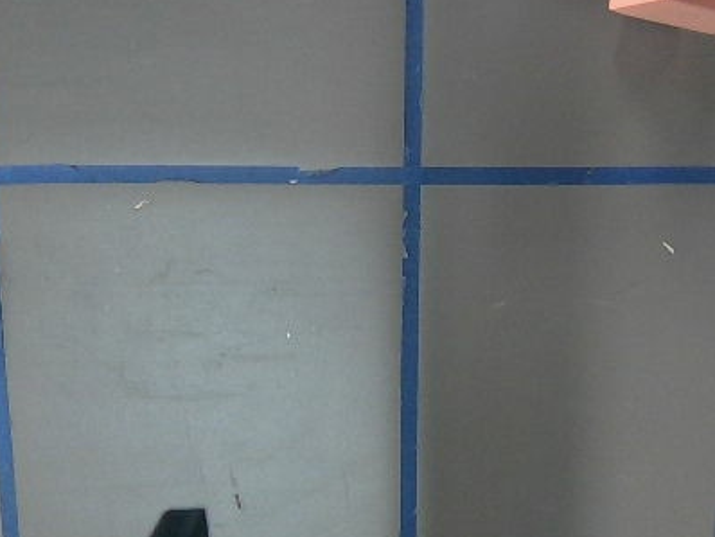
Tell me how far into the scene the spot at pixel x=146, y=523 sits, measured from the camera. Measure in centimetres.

51.1 cm.

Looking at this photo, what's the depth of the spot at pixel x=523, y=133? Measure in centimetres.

47.2 cm.

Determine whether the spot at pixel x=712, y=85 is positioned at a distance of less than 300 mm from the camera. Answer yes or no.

No.

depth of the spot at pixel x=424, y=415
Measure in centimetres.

49.5 cm.

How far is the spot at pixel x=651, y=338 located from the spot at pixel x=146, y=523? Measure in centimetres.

32.3 cm.

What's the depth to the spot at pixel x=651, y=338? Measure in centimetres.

48.3 cm.

